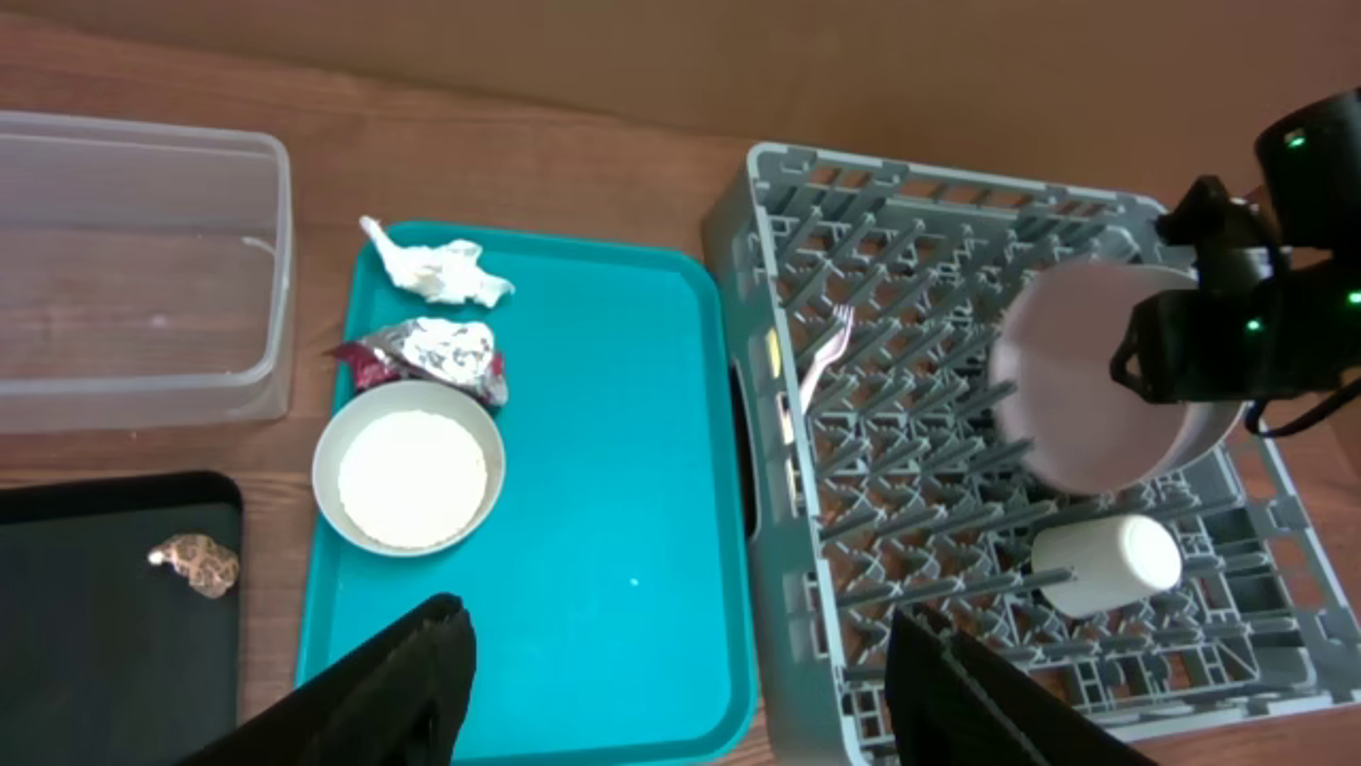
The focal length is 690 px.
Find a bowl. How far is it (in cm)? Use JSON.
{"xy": [409, 394], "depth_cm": 48.1}
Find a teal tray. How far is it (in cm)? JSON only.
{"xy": [598, 573], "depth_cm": 50.6}
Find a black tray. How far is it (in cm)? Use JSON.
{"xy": [115, 639], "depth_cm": 40.8}
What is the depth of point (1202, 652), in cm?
61.7
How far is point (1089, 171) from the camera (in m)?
0.820
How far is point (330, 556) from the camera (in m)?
0.457
